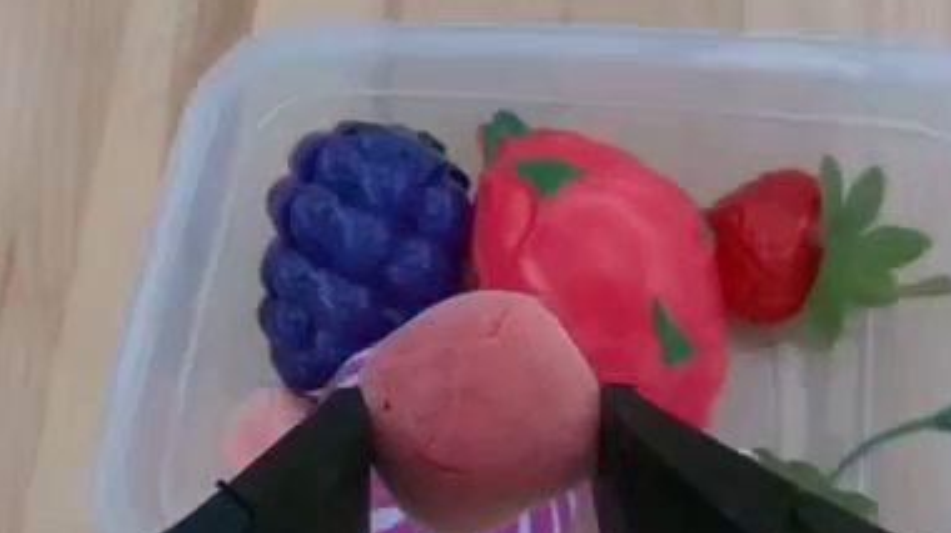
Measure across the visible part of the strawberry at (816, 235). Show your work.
Physical size ≈ 3.2 cm
Edge pixels: (790, 171), (847, 313)
Size in pixels = √((847 − 790)² + (313 − 171)²) = 153 px
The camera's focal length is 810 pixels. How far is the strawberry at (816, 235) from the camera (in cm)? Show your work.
Depth = focal length × physical size ÷ size in pixels = 810 × 3.2 ÷ 153 = 16.9 cm
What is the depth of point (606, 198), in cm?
15.1
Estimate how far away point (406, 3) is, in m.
0.24
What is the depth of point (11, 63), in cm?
27.2
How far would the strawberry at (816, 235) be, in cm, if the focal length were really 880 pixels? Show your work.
Depth = focal length × physical size ÷ size in pixels = 880 × 3.2 ÷ 153 = 18.4 cm
